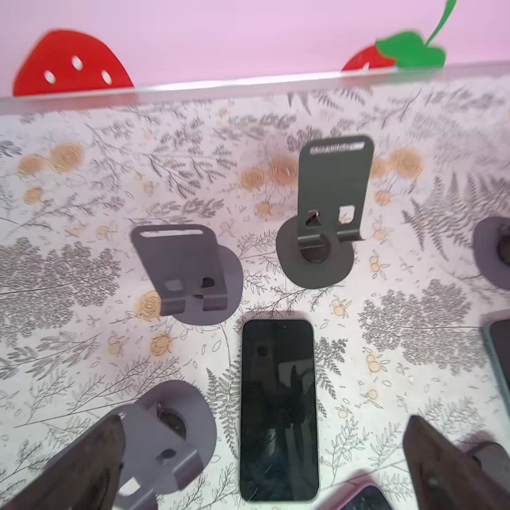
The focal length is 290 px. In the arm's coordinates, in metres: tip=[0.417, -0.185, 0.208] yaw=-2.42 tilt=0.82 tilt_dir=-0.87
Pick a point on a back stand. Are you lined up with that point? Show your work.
Back stand: pixel (327, 207)
Where the gripper would land if lowered straight down: (257, 399)
Offset right in the image ≈ 0.056 m
Offset up in the image ≈ 0.139 m
Image right, in the arm's axes = (cos(yaw), sin(yaw)) = (cos(-2.42), sin(-2.42)) = (-0.751, -0.661)
Image up, in the arm's axes = (-sin(yaw), cos(yaw)) = (0.661, -0.751)
Move = offset right · image right + offset up · image up = 0.056 · (-0.751, -0.661) + 0.139 · (0.661, -0.751) = (0.050, -0.141) m
Target = tip + move = (0.417, -0.185) + (0.050, -0.141) = (0.467, -0.326) m
Distance to move = √(0.050² + (-0.141)²) = 0.150 m
Lined up (within 0.02 m)? 0.150 ≥ 0.02, so no
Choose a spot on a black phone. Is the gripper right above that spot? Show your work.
Black phone: pixel (277, 398)
Where the gripper would land if lowered straight down: (257, 399)
Offset right in the image ≈ 0.018 m
Offset up in the image ≈ 0.001 m
Image right, in the arm's axes = (cos(yaw), sin(yaw)) = (cos(-2.42), sin(-2.42)) = (-0.751, -0.661)
Image up, in the arm's axes = (-sin(yaw), cos(yaw)) = (0.661, -0.751)
Move = offset right · image right + offset up · image up = 0.018 · (-0.751, -0.661) + 0.001 · (0.661, -0.751) = (-0.013, -0.013) m
Target = tip + move = (0.417, -0.185) + (-0.013, -0.013) = (0.404, -0.198) m
Distance to move = √((-0.013)² + (-0.013)²) = 0.018 m
Lined up (within 0.02 m)? 0.018 < 0.02, so yes
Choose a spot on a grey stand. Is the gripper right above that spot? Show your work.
Grey stand: pixel (151, 441)
Where the gripper would land if lowered straight down: (257, 399)
Offset right in the image ≈ -0.072 m
Offset up in the image ≈ -0.019 m
Image right, in the arm's axes = (cos(yaw), sin(yaw)) = (cos(-2.42), sin(-2.42)) = (-0.751, -0.661)
Image up, in the arm's axes = (-sin(yaw), cos(yaw)) = (0.661, -0.751)
Move = offset right · image right + offset up · image up = -0.072 · (-0.751, -0.661) + (-0.019) · (0.661, -0.751) = (0.042, 0.062) m
Target = tip + move = (0.417, -0.185) + (0.042, 0.062) = (0.459, -0.123) m
Distance to move = √(0.042² + 0.062²) = 0.075 m
Lined up (within 0.02 m)? 0.075 ≥ 0.02, so no
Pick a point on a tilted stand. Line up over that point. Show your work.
Tilted stand: pixel (185, 274)
Where the gripper would land if lowered straight down: (257, 399)
Offset right in the image ≈ -0.060 m
Offset up in the image ≈ 0.090 m
Image right, in the arm's axes = (cos(yaw), sin(yaw)) = (cos(-2.42), sin(-2.42)) = (-0.751, -0.661)
Image up, in the arm's axes = (-sin(yaw), cos(yaw)) = (0.661, -0.751)
Move = offset right · image right + offset up · image up = -0.060 · (-0.751, -0.661) + 0.090 · (0.661, -0.751) = (0.105, -0.028) m
Target = tip + move = (0.417, -0.185) + (0.105, -0.028) = (0.522, -0.213) m
Distance to move = √(0.105² + (-0.028)²) = 0.109 m
Lined up already (within 0.02 m)? 0.109 ≥ 0.02, so no
